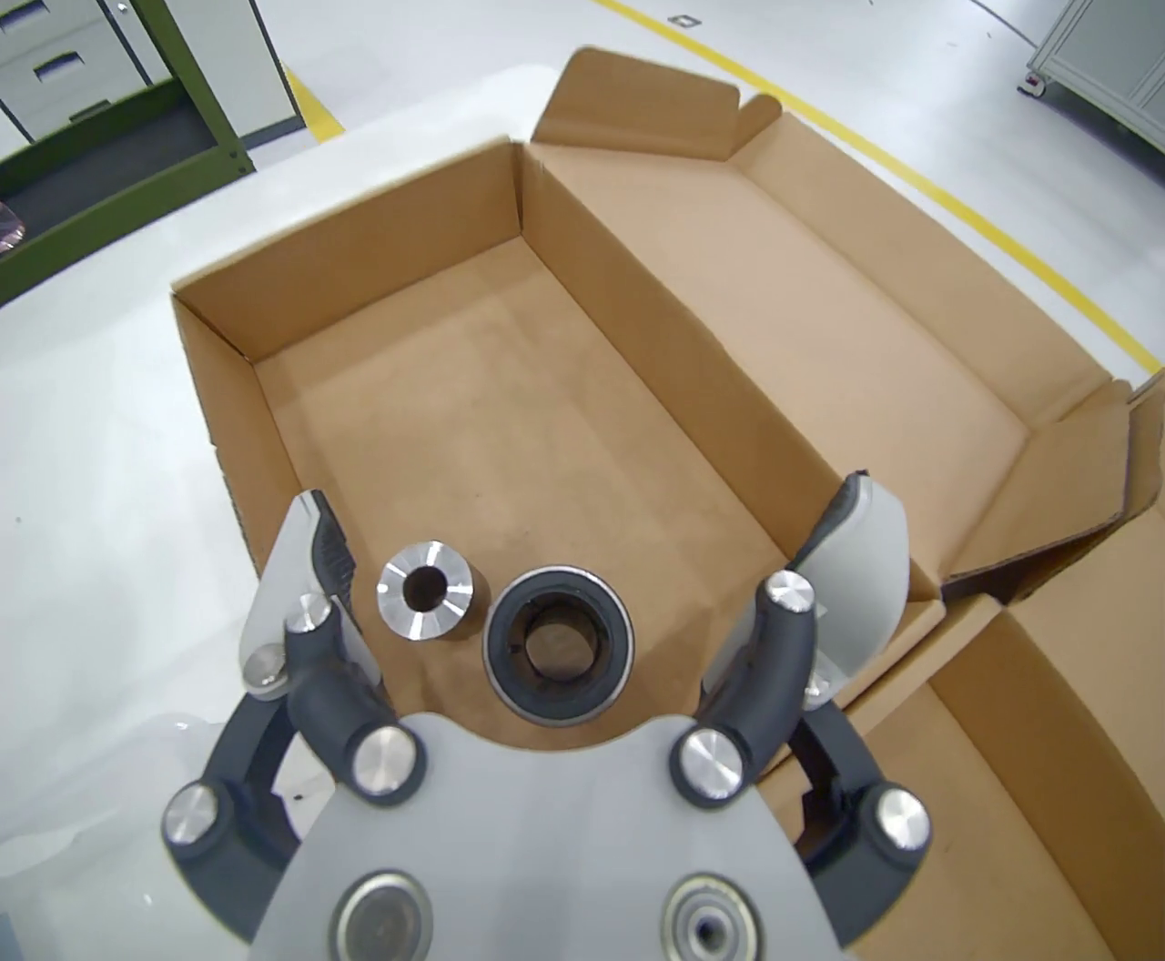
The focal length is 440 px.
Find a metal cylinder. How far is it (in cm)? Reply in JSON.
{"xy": [430, 591], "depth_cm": 18.3}
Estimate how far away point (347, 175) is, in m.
0.349
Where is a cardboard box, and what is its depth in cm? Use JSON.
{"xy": [624, 345], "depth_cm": 26.0}
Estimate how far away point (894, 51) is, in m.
1.604
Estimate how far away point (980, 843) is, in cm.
16.9
